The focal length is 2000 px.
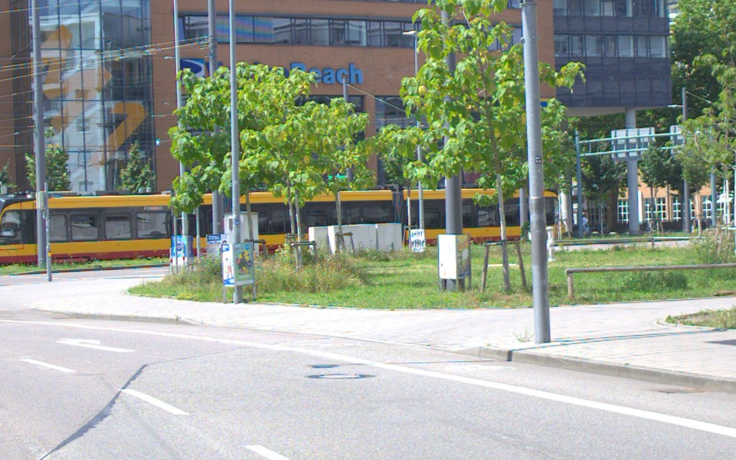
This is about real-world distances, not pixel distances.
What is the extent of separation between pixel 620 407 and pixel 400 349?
9834 millimetres

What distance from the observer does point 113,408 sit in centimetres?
1860

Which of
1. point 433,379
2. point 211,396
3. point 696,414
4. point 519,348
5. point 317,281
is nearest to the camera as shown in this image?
point 696,414

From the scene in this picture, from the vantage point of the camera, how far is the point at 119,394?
20086mm

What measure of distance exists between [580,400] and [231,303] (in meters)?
24.3

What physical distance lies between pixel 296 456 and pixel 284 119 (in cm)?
3216

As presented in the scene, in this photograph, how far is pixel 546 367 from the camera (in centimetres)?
2383

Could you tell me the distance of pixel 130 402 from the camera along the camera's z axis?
63.2ft

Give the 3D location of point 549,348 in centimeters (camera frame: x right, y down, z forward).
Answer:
(227, 148, 2508)

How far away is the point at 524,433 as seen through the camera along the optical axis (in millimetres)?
15853

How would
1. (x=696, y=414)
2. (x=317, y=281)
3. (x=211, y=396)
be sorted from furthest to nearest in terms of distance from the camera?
(x=317, y=281) → (x=211, y=396) → (x=696, y=414)

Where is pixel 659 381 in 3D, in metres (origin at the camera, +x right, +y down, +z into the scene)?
(3.05, 1.57, 21.01)

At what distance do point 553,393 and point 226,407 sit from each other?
3394 millimetres

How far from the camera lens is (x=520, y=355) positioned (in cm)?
2460

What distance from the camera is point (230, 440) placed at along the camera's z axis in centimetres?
1553

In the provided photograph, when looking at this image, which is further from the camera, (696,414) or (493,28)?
(493,28)

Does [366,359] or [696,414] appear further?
[366,359]

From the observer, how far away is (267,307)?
135 ft

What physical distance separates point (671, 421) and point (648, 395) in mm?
2938

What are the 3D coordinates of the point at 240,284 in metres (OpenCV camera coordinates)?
(-2.68, 1.13, 41.92)

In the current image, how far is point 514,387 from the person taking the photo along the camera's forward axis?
20695 millimetres

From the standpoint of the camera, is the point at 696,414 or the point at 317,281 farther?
the point at 317,281

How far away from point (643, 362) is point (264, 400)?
16.6 feet
